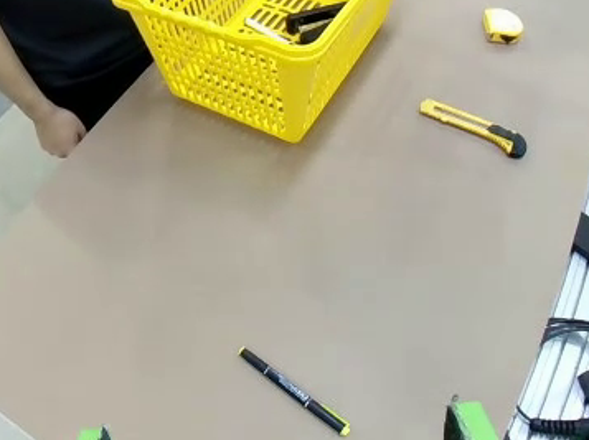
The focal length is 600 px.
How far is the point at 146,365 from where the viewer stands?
576mm

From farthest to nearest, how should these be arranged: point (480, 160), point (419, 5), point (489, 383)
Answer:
point (419, 5), point (480, 160), point (489, 383)

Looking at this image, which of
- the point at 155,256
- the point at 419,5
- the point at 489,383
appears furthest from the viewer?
the point at 419,5

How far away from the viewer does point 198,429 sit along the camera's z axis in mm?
543

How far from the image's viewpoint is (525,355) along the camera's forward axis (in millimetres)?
585

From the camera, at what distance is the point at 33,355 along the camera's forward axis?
57.7 centimetres

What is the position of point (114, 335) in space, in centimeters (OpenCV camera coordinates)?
(-18.6, 12.0, 59.2)

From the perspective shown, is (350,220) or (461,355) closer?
(461,355)

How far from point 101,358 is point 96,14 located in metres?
0.54

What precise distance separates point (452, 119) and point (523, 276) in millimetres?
221

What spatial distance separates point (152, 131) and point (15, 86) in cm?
27.8

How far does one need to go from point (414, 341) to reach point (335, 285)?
10.2 centimetres

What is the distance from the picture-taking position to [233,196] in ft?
2.23

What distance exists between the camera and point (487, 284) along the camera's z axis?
629 mm

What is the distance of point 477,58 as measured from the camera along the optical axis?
80.9 cm

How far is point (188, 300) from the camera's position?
61.4 cm

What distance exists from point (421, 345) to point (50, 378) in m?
0.38

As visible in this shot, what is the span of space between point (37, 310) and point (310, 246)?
309mm

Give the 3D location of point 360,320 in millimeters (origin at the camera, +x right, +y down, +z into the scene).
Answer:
(69, 103, 606)

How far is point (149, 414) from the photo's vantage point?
54.9 centimetres

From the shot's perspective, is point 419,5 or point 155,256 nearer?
point 155,256

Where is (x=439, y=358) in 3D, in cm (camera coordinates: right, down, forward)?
(14.9, 13.9, 58.4)

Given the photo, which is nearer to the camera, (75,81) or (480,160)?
(480,160)
